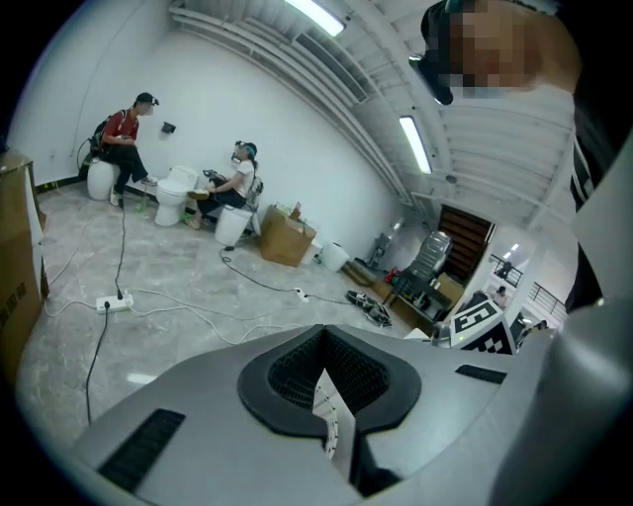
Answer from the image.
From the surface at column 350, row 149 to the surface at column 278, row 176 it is 5.2 ft.
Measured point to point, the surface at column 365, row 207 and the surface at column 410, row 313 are 8.6 ft apart.
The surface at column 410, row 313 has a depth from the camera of 8.6 ft.
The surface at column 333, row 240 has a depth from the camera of 11.4 ft.
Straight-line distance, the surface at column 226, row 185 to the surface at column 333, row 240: 8.1 ft.
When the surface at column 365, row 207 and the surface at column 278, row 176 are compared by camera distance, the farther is the surface at column 365, row 207.
